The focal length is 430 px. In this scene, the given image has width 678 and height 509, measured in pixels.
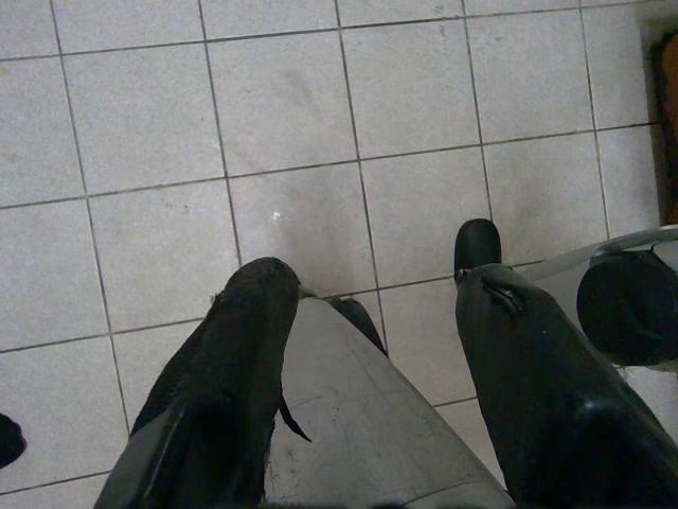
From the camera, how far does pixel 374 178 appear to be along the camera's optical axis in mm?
644

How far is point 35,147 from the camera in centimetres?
58.7

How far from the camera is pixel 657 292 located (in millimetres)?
290

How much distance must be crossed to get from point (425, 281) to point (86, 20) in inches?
23.66

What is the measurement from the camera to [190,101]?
60.3 centimetres

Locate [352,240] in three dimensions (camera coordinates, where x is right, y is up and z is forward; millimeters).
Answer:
(15, 20, 646)

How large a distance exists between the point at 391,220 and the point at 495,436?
0.578m

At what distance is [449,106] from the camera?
650mm

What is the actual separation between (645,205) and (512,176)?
23.2cm

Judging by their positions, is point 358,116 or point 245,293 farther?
point 358,116

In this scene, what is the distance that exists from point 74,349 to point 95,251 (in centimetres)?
14.2

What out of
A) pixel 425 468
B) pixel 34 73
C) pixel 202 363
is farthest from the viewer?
pixel 34 73

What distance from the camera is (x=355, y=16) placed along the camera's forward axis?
0.630 metres

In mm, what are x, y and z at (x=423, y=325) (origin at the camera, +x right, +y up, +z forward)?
(124, -109, 665)

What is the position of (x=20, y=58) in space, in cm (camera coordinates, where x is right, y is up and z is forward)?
(-44.0, 26.6, 58.9)

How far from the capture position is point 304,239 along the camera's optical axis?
0.641 m

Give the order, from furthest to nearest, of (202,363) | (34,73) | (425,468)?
(34,73)
(425,468)
(202,363)

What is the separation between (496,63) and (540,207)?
23.0 centimetres

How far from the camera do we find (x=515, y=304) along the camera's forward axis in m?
0.074

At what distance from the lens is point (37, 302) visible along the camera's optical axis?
599 millimetres

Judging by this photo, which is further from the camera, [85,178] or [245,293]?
[85,178]

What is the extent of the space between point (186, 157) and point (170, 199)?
2.58 inches

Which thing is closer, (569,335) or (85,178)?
(569,335)
